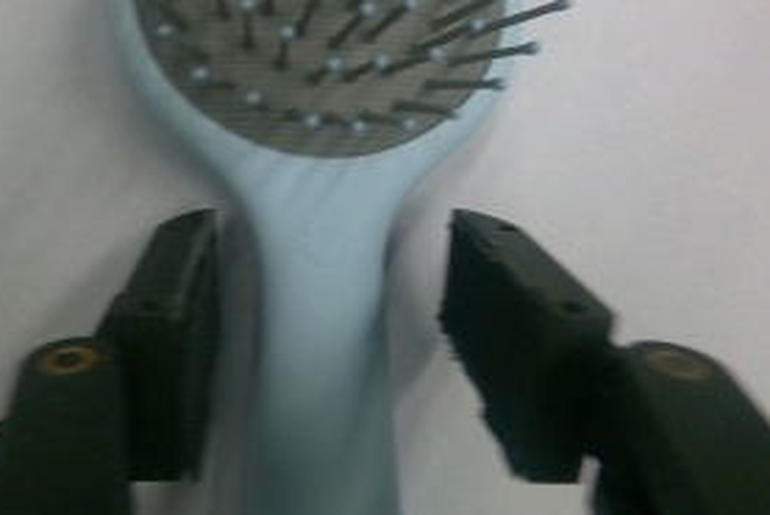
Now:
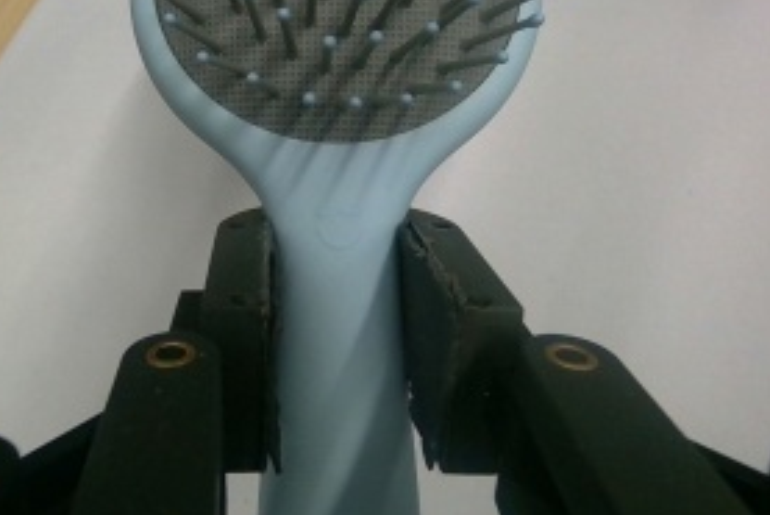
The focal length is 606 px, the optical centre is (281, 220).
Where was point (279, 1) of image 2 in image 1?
moved
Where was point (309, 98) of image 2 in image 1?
moved
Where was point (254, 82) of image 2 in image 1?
moved
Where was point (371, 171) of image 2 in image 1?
moved
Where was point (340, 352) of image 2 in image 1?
moved
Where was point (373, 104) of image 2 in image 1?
moved
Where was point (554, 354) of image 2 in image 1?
on the gripper
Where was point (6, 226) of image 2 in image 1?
out of view
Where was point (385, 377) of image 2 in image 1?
moved
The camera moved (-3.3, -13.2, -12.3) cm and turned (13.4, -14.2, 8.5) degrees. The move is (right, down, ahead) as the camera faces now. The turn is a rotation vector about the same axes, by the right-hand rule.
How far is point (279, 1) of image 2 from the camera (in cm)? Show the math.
In image 1: it moved, so can't triangulate
Depth: about 9.2 cm
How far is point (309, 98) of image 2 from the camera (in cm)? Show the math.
In image 1: it moved, so can't triangulate
Depth: about 9.2 cm
